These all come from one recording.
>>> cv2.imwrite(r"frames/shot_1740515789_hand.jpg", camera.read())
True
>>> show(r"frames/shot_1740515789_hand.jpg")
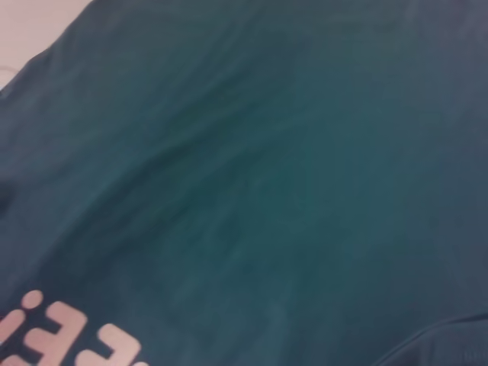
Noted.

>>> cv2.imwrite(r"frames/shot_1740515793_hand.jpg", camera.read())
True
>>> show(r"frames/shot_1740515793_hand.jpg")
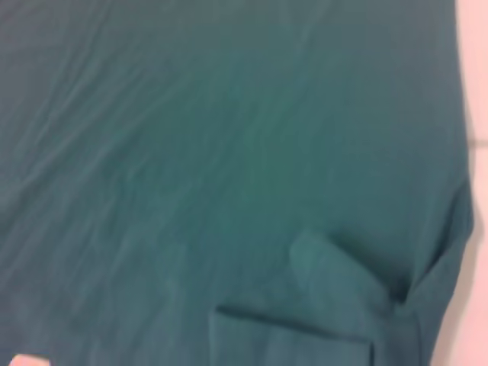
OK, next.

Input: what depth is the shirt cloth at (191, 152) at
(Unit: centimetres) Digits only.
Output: 36.2
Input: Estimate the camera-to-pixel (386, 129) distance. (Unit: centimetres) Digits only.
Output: 32.7
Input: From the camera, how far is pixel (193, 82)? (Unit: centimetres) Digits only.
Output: 41.0
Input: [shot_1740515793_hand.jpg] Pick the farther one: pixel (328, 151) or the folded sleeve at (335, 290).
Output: pixel (328, 151)
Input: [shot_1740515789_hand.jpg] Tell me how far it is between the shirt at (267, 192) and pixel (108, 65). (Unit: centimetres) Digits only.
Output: 23.1
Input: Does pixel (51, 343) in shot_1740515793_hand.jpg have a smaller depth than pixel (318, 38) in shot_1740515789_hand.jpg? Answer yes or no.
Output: Yes
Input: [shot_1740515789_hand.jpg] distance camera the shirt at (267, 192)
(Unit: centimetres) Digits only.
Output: 36.0
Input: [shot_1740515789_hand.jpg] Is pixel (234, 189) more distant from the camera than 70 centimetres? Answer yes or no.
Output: No
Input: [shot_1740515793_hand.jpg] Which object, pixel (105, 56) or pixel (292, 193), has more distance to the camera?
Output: pixel (105, 56)
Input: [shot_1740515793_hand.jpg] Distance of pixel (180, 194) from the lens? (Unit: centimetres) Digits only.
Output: 34.1
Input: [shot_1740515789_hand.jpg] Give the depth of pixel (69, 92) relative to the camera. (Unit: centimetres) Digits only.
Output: 45.0
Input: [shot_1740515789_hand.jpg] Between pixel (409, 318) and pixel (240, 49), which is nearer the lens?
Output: pixel (409, 318)
